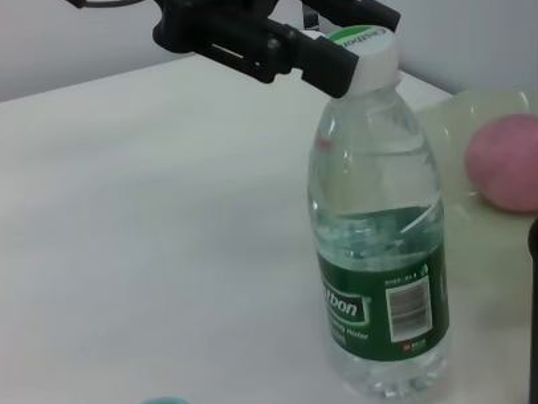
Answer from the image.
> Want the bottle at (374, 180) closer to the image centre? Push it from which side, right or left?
right
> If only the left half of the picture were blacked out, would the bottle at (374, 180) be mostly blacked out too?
no
